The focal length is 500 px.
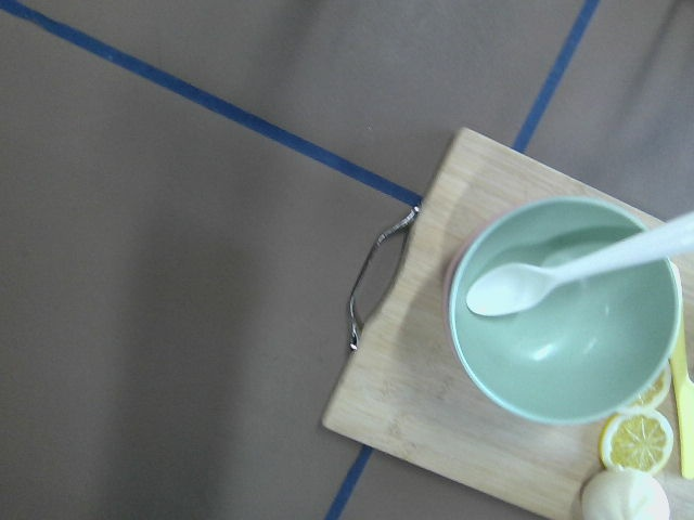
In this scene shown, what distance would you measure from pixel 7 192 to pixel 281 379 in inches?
9.11

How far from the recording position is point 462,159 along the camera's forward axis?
1.150ft

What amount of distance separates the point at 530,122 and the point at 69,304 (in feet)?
1.160

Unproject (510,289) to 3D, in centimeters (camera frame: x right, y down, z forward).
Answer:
(10.6, 2.1, 32.9)

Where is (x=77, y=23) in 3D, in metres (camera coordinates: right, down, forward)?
(-0.185, -0.161, 0.341)

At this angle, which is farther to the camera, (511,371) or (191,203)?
(191,203)

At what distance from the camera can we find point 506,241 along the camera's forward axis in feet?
1.055

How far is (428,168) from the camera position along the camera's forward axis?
14.20 inches

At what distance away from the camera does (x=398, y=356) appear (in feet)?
1.188

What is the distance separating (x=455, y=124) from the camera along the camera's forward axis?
359 millimetres

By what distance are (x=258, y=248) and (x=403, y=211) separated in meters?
0.108

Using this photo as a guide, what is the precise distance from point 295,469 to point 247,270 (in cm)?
15.3

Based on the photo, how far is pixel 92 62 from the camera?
34.2cm

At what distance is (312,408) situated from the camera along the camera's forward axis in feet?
1.215

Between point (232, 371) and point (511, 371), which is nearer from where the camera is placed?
point (511, 371)

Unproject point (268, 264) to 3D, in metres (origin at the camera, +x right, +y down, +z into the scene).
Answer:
(-0.057, 0.005, 0.360)

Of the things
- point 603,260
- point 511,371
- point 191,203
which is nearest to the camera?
point 603,260

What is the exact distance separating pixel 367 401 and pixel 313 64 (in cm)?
24.3

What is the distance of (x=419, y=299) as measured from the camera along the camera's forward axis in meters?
0.358

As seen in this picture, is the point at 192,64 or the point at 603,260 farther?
the point at 192,64

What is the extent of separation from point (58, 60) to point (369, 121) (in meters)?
0.217

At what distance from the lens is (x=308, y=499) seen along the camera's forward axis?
376 millimetres

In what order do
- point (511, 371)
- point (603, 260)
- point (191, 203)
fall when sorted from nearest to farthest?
point (603, 260), point (511, 371), point (191, 203)
